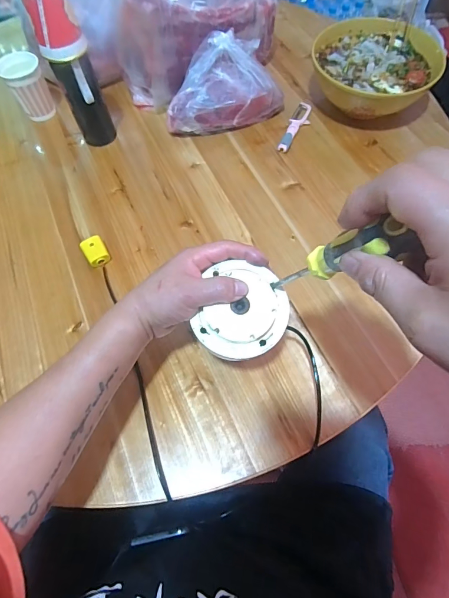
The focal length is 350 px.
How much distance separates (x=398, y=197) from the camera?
0.542ft

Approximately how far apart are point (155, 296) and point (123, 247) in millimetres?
243

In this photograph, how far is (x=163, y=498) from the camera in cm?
40.0

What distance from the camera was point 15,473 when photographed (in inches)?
10.99

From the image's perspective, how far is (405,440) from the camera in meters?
1.124

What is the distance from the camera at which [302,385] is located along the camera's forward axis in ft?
1.490

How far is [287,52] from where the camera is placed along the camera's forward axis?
0.785 meters

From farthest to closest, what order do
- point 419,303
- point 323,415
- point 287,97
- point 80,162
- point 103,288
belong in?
point 287,97 > point 80,162 > point 103,288 > point 323,415 > point 419,303

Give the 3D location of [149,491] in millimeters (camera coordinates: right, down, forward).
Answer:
(-86, 220, 402)

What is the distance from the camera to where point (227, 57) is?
2.005ft

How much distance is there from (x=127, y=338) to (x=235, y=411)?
175 millimetres

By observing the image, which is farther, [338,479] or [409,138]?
[409,138]

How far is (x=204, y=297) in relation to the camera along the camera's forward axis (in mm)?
344

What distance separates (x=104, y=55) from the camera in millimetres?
681

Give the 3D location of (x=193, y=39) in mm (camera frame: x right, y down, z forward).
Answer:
(-54, -450, 611)

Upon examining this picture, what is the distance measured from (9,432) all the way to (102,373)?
0.085 metres

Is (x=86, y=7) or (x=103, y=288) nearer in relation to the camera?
(x=103, y=288)

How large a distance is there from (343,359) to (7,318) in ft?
1.558

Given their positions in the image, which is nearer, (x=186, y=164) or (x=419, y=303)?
(x=419, y=303)

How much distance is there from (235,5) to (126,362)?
636 mm

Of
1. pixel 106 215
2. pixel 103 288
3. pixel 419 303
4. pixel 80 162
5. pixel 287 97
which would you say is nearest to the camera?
pixel 419 303

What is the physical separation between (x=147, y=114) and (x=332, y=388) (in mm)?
612

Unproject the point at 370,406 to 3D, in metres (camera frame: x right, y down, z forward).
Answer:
(0.182, 0.134, 0.439)
